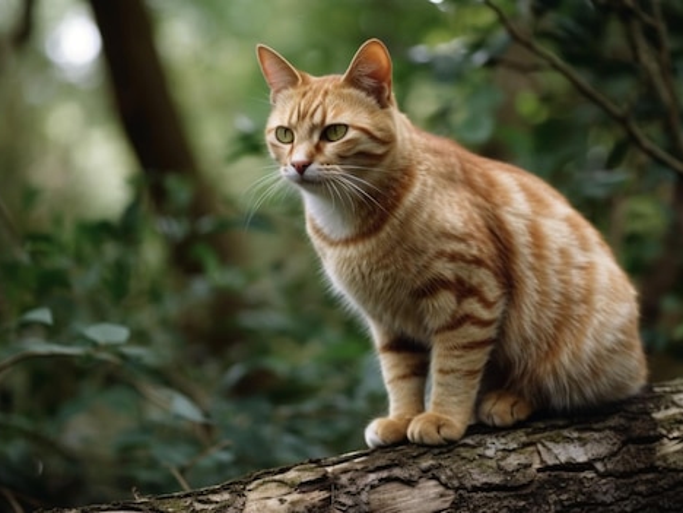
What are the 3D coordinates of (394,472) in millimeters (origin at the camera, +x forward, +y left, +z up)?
(2132, -134, -545)

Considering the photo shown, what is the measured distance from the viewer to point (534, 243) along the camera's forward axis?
260 cm

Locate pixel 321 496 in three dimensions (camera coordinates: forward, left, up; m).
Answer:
(2.01, 0.05, -0.57)

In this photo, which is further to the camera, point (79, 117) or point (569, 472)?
point (79, 117)

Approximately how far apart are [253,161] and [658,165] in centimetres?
456

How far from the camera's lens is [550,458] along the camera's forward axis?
87.9 inches

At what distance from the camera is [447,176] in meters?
2.56

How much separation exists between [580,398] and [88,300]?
7.23 feet

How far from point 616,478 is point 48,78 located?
235 inches

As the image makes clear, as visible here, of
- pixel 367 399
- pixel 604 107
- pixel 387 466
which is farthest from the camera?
pixel 367 399

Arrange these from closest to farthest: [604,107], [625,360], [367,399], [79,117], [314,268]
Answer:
[625,360], [604,107], [367,399], [314,268], [79,117]

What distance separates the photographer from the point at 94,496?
3.99 m

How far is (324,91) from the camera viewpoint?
2.61 meters

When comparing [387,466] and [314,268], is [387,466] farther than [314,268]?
No

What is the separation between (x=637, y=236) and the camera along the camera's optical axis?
414cm

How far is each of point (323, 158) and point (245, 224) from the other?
989 mm

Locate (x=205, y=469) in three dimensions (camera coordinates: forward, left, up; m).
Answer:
(3.50, 0.56, -0.88)

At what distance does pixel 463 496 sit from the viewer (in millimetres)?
2075

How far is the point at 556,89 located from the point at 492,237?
3739 mm

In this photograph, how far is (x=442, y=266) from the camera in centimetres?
241

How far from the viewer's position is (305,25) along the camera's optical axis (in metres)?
6.91

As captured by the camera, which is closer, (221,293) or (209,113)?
(221,293)

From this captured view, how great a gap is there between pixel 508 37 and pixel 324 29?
3589mm
